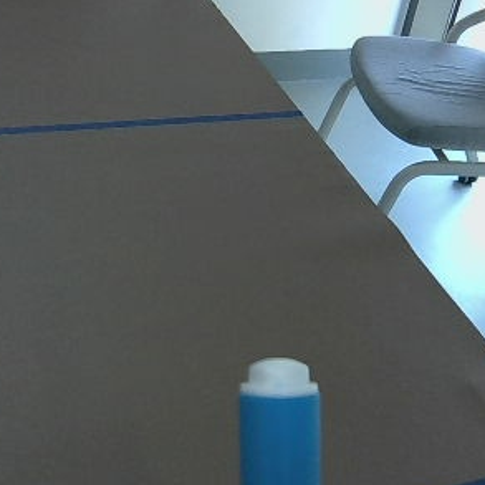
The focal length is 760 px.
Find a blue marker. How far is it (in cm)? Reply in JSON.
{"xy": [277, 398], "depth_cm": 15.9}
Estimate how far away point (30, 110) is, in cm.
67.5
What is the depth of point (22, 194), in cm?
57.4
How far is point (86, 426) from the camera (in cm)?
41.2
